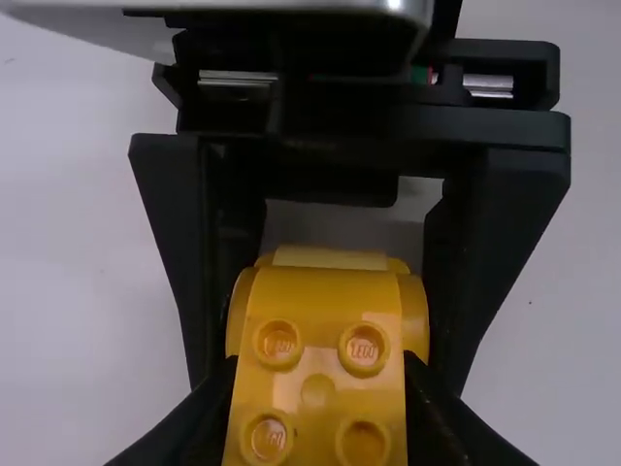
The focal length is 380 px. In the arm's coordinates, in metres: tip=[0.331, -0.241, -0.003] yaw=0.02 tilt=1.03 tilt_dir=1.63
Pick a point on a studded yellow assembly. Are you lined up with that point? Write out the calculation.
Studded yellow assembly: pixel (320, 389)
Where the gripper would land if lowered vertically: (320, 374)
Error right in the picture ≈ 0.001 m
Error up in the picture ≈ -0.006 m
Picture right, in the arm's axes = (cos(yaw), sin(yaw)) = (cos(0.02), sin(0.02)) = (1.000, 0.020)
Picture up, in the arm's axes = (-sin(yaw), cos(yaw)) = (-0.020, 1.000)
Move = error right · picture right + error up · picture up = 0.001 · (1.000, 0.020) + (-0.006) · (-0.020, 1.000) = (0.001, -0.006) m
Goal = tip + move = (0.331, -0.241) + (0.001, -0.006) = (0.332, -0.247) m
Length of the move = √(0.001² + (-0.006)²) = 0.006 m
Lined up (within 0.02 m)? 0.006 < 0.02, so yes
